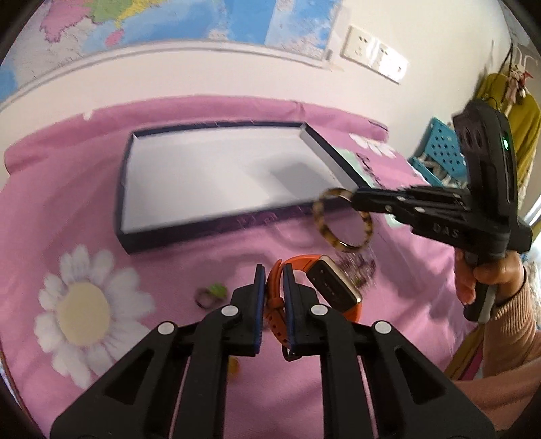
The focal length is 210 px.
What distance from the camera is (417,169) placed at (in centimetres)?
74.0

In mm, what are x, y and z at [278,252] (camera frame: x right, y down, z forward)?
(6, 33, 197)

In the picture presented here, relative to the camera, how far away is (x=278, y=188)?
0.843 ft

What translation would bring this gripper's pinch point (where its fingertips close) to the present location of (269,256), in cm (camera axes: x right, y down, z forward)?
(-0.2, 0.1, 6.2)

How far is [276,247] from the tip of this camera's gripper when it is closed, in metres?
0.070

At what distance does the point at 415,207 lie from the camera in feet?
0.427

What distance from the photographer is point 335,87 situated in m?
0.408

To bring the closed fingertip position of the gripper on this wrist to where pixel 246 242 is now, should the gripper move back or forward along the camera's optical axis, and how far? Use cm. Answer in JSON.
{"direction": "forward", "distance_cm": 6.6}

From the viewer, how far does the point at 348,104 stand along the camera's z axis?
18.15 inches

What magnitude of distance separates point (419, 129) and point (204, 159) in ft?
2.765

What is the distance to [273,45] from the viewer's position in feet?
0.958

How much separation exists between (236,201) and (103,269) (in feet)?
0.518

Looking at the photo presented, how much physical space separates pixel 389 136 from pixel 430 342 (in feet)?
2.192

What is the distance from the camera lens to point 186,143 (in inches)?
10.80

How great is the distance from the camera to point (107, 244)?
151 mm

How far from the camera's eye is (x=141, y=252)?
0.159 m

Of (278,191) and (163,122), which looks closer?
(278,191)

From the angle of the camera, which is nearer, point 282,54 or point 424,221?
point 424,221

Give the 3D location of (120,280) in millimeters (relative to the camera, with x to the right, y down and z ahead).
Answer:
(-129, 53, 136)

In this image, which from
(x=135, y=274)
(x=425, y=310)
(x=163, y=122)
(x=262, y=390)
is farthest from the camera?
(x=163, y=122)

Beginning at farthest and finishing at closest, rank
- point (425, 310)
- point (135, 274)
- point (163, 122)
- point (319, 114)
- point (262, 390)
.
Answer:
point (319, 114) > point (163, 122) > point (425, 310) > point (135, 274) > point (262, 390)

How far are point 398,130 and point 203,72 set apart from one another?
0.657m

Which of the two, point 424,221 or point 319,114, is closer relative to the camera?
point 424,221

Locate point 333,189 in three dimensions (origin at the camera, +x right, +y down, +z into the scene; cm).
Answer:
(5.4, -2.5, 17.8)

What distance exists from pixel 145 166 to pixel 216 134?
12.0cm

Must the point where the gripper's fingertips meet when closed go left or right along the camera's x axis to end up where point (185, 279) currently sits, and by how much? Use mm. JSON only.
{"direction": "left", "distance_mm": 72}

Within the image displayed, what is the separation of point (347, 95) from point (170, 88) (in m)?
0.407
